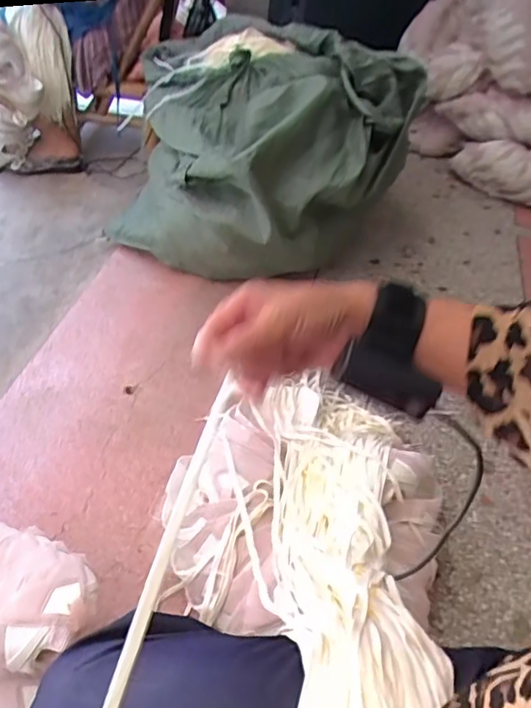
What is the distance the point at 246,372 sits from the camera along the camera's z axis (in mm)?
382

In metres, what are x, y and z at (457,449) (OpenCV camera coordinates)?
(0.376, 0.187, 1.091)

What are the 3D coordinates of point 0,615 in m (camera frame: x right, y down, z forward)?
(-0.296, 0.291, 0.620)

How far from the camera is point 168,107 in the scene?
3.914 ft

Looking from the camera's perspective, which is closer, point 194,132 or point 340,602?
point 340,602

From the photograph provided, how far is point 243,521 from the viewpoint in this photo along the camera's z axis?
0.776 m

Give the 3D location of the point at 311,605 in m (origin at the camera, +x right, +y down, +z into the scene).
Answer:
(0.041, 0.222, 0.491)

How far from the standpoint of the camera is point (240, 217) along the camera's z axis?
1.123 metres

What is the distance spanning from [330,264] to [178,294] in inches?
14.47

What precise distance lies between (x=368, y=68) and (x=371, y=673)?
113.7 cm

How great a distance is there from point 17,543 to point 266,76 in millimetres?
1007

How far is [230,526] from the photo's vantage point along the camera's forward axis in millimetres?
775

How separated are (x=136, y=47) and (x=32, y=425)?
1096 mm

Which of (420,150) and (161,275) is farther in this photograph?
(420,150)

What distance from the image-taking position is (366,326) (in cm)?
38.9

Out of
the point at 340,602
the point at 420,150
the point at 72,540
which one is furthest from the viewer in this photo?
the point at 420,150

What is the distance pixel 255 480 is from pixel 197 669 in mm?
459

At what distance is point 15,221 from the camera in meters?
1.518

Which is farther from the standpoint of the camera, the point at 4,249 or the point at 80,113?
the point at 80,113

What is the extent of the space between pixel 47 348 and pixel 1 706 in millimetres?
700

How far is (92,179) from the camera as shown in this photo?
163.7cm

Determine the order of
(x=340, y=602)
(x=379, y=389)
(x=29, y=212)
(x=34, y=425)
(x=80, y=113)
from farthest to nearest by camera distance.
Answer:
1. (x=80, y=113)
2. (x=29, y=212)
3. (x=34, y=425)
4. (x=340, y=602)
5. (x=379, y=389)

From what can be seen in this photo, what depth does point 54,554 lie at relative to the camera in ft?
2.272
